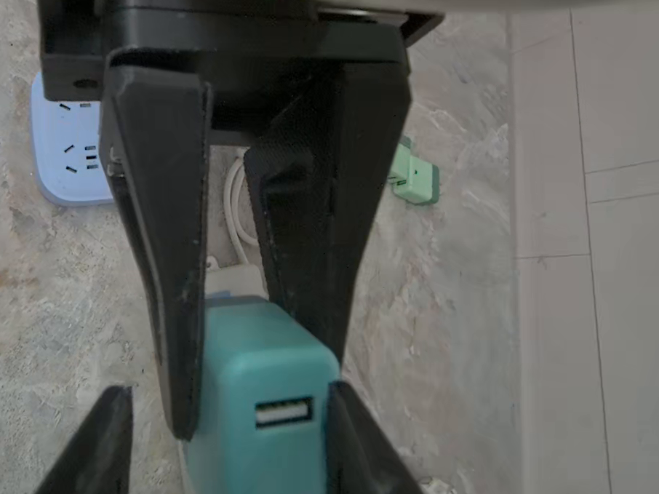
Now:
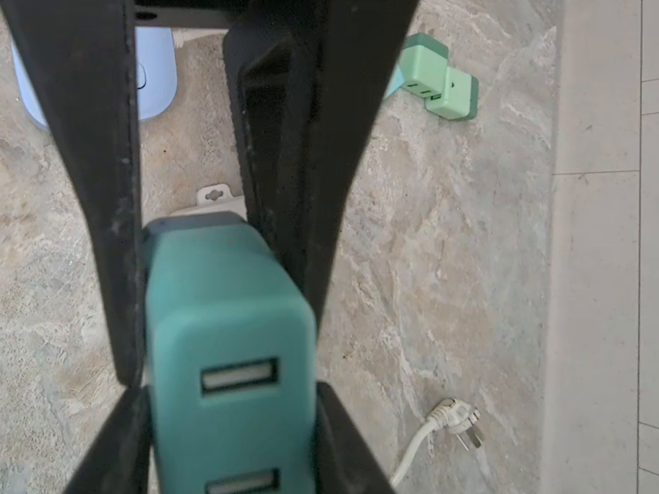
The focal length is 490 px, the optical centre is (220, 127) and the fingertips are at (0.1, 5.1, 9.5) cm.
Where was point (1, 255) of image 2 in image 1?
[7, 315]
